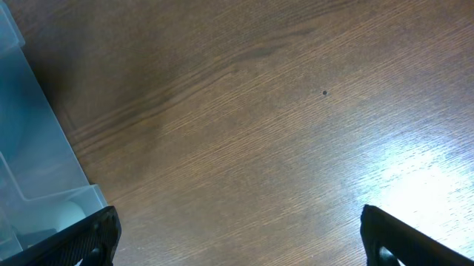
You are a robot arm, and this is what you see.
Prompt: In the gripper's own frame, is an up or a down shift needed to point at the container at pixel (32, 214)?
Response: Down.

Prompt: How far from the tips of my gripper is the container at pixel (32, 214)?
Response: About 0.244 metres.

